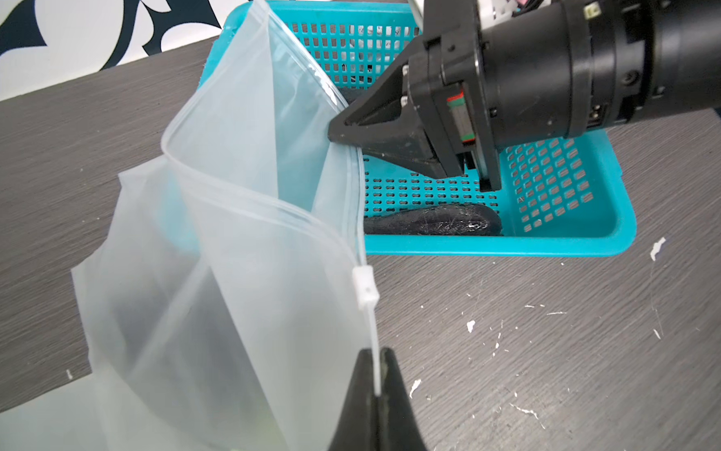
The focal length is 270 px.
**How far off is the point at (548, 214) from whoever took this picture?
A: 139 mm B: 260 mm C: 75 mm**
B: 260 mm

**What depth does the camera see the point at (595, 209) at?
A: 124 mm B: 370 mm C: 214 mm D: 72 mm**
C: 214 mm

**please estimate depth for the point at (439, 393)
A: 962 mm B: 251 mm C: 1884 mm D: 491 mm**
B: 251 mm

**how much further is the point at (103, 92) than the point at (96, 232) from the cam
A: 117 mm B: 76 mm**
B: 76 mm

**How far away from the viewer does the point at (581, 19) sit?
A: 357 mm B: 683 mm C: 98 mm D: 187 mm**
C: 98 mm

